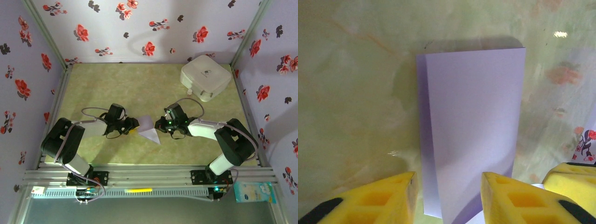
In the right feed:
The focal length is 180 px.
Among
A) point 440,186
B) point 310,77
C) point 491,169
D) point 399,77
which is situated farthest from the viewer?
point 491,169

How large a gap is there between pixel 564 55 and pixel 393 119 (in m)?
0.223

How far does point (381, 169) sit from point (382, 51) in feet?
0.168

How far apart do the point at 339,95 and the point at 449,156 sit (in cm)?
6.5

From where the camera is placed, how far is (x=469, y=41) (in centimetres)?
9.7

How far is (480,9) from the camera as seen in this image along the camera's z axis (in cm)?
9.6

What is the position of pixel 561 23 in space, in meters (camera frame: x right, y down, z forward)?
(0.112, -0.087, 0.178)

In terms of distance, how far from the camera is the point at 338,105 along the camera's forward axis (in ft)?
0.205

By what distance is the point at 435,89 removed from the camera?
86mm

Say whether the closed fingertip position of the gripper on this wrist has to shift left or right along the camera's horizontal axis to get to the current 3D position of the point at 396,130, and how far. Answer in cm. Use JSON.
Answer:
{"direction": "left", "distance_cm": 2.4}

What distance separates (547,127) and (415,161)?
0.228 meters

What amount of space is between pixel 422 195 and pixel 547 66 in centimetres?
17.1

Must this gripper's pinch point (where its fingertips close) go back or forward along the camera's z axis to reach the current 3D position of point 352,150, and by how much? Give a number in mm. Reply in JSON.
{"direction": "back", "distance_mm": 24}

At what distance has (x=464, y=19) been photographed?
9.0 cm

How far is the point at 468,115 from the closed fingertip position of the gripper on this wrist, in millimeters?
33

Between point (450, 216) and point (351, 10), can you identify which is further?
point (450, 216)

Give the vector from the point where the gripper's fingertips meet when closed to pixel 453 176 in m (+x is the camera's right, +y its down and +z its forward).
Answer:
(0.003, 0.009, 0.015)

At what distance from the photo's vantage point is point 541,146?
0.270 metres

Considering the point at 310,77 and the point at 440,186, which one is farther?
the point at 440,186

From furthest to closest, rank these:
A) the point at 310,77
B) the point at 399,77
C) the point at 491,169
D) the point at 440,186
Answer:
the point at 491,169, the point at 440,186, the point at 399,77, the point at 310,77

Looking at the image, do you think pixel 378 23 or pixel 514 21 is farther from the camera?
pixel 514 21

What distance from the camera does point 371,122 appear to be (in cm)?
7.3

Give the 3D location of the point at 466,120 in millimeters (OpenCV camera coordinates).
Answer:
(11, 5, 109)

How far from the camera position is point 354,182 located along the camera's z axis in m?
0.076

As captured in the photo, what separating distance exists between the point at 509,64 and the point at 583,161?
2.209 ft

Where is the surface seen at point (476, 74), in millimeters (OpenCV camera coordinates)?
(17, -21, 104)

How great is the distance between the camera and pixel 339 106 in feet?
0.206
